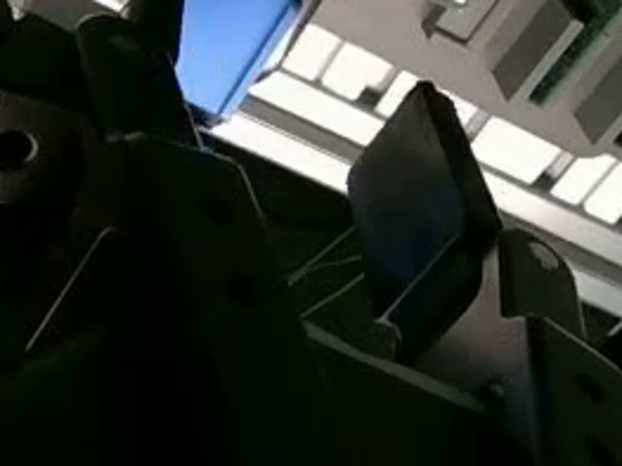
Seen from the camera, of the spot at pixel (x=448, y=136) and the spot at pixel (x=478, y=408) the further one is the spot at pixel (x=448, y=136).
